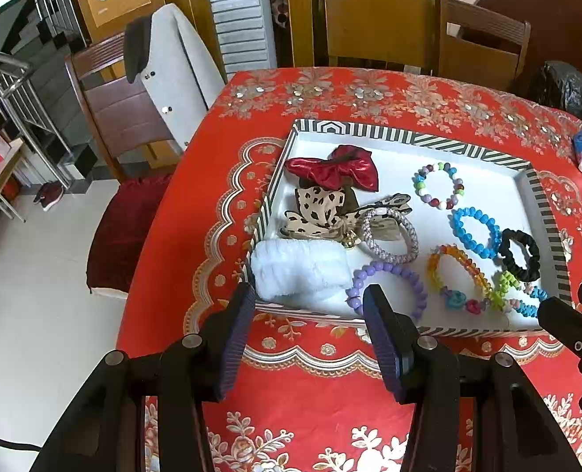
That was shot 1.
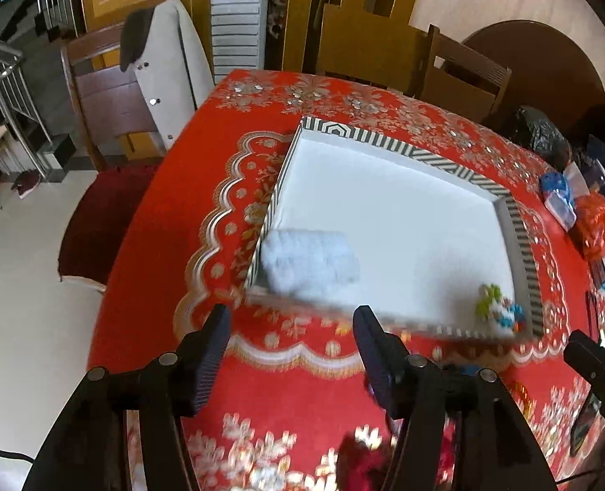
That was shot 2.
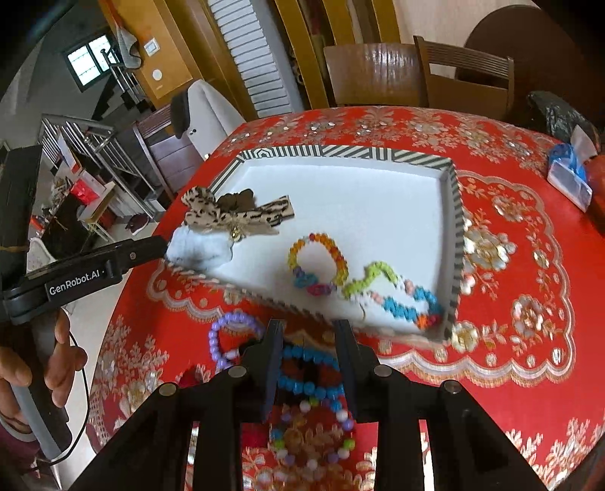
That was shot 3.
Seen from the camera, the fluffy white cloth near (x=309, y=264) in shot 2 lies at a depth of 7.3 inches.
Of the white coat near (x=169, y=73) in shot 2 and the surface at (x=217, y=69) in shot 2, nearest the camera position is the white coat near (x=169, y=73) in shot 2.
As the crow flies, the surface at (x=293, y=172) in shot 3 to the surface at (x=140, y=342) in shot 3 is 13.0 inches.
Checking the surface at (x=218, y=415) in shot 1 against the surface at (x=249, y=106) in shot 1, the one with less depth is the surface at (x=218, y=415) in shot 1.
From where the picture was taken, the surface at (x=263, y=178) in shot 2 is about 10.8 inches away.
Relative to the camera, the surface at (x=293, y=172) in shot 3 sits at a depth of 13.0 inches.
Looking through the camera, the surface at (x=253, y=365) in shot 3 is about 3.3 inches away.
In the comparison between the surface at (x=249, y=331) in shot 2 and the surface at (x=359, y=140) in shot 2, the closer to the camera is the surface at (x=249, y=331) in shot 2.
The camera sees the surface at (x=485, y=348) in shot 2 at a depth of 8.1 inches.
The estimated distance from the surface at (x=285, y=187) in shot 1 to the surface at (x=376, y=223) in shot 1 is 4.3 inches.
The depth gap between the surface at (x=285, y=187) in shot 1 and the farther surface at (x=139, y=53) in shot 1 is 8.8 inches.
